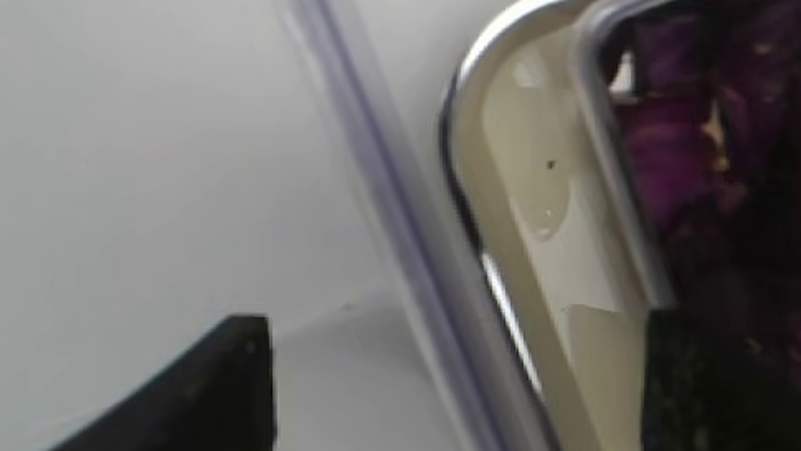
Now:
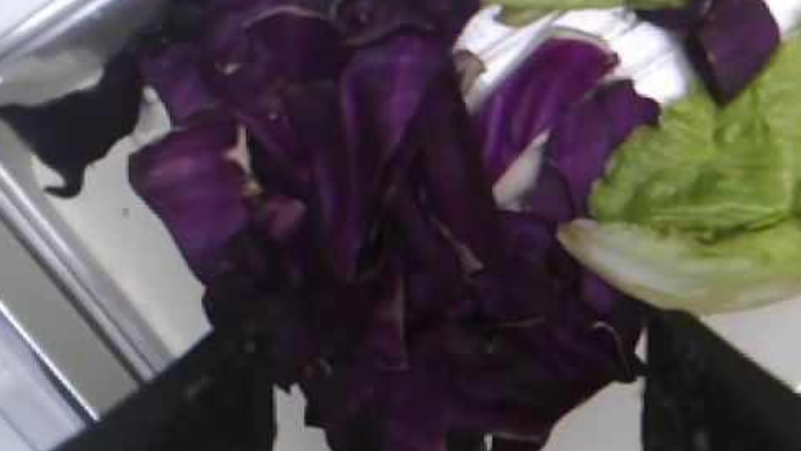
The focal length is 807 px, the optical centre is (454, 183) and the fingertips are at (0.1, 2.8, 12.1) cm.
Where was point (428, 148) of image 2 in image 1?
out of view
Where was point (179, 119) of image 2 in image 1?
[654, 86]
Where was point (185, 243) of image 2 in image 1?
[647, 204]
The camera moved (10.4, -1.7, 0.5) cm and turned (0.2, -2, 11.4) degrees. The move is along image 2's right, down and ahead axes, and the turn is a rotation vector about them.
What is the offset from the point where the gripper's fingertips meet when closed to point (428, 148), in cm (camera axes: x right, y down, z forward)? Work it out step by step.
Same point in image 1: out of view, so can't triangulate
Depth by eye ≈ 16.0 cm
Right of the camera = (x - centre x) * depth / focal length = (428 - 454) * 16.0 / 807 = -0.5 cm
Down from the camera = (y - centre y) * depth / focal length = (148 - 183) * 16.0 / 807 = -0.7 cm
Offset = (right, down, depth) - fingertips = (-0.5, -0.7, 16.0) - (0.1, 2.8, 12.1) = (-0.6, -3.5, 3.9) cm
Would closing now pinch that exact spot? no
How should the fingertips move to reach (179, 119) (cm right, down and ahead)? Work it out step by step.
Same point in image 1: (654, 86)
Lens distortion: small
Without the rotation = (654, 86) rotated by (-0.2, 2, -11.4) degrees = (661, 47)
Shift in x = 661 - 179 = 482 px
Pixels from centre = 661 - 454 = 207 px
Depth = (focal length * move right - pixels from centre * move ahead) / shift = (807 * 10.4 - 207 * 0.5) / 482 = (8392.8 - 103.5) / 482 = 8289.3 / 482 = 17.2 cm
Right of the camera = (x - centre x) * depth / focal length = (179 - 454) * 17.2 / 807 = -5.9 cm
Down from the camera = (y - centre y) * depth / focal length = (119 - 183) * 17.2 / 807 = -1.4 cm
Offset = (right, down, depth) - fingertips = (-5.9, -1.4, 17.2) - (0.1, 2.8, 12.1) = (-6.0, -4.2, 5.1) cm
Would closing now pinch that exact spot? no
